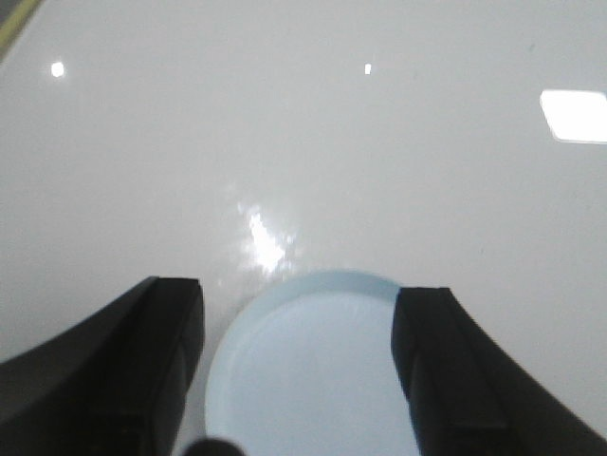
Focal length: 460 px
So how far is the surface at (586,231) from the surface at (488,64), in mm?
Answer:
Approximately 229 millimeters.
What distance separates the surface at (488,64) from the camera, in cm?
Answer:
Approximately 53.7 centimeters.
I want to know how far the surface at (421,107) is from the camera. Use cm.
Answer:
Approximately 49.1 centimeters.
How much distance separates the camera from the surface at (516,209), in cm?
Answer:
Approximately 41.7 centimeters.
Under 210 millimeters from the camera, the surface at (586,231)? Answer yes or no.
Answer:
No.
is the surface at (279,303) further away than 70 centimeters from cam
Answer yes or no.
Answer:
No.
